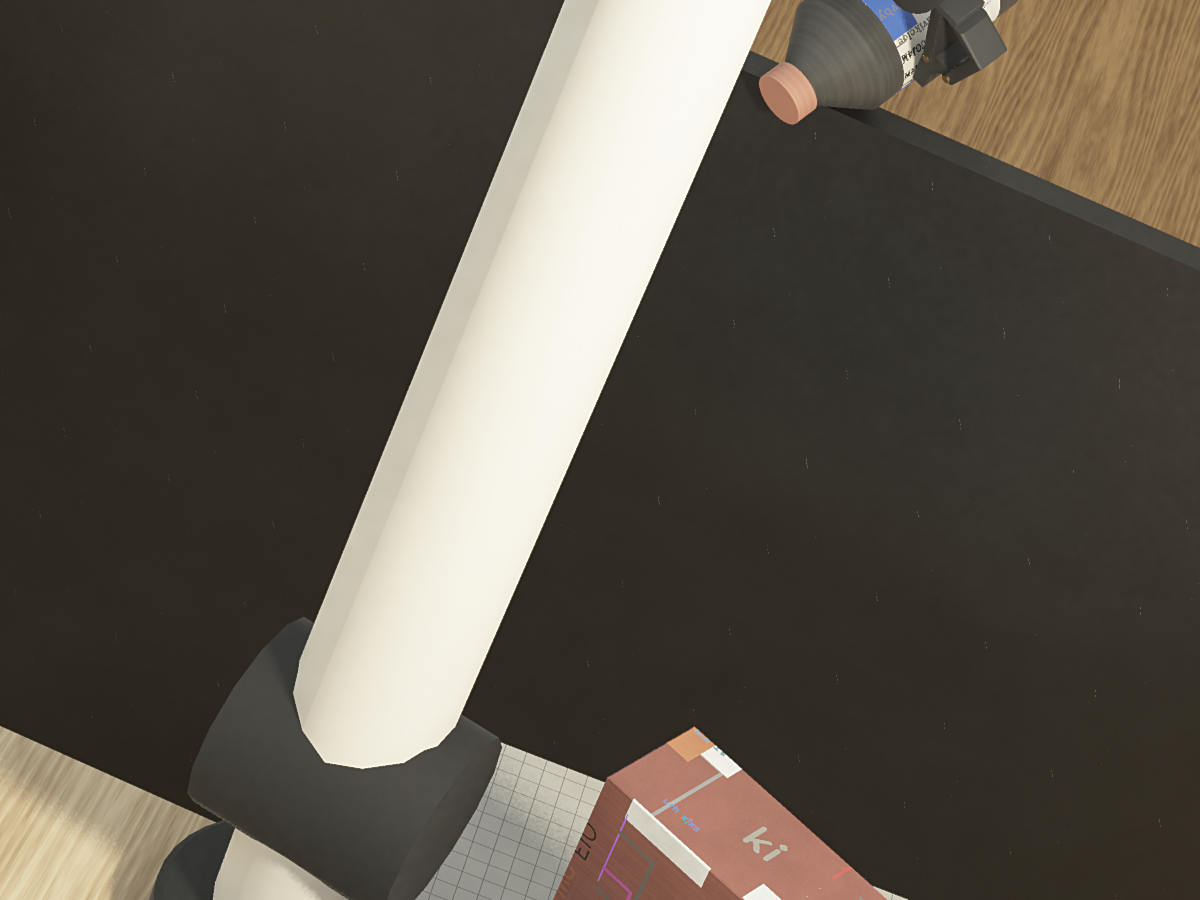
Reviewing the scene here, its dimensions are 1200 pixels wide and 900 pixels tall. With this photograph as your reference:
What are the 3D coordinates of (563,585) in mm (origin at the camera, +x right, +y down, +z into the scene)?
(-21, 78, 2505)

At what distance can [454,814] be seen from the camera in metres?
2.07

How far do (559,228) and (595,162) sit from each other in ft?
0.12

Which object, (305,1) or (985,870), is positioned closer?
(305,1)

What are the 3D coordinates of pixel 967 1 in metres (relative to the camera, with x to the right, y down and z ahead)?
(0.185, -0.226, 2.184)

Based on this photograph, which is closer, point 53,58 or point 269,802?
point 269,802

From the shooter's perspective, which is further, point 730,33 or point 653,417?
point 653,417

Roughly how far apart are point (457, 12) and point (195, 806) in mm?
622

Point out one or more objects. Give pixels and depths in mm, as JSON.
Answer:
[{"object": "bottle", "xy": [849, 55], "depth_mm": 2232}]

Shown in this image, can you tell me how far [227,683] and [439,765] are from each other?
613mm

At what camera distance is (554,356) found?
1885 millimetres

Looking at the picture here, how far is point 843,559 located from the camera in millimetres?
2438

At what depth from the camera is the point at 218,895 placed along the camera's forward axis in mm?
2122

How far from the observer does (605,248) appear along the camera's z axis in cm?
185.2

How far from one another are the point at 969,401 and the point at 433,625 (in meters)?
0.48

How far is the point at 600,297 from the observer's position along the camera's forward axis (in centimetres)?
186.9

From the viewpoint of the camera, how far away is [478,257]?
1.88 meters

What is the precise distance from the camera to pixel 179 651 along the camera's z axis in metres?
2.62
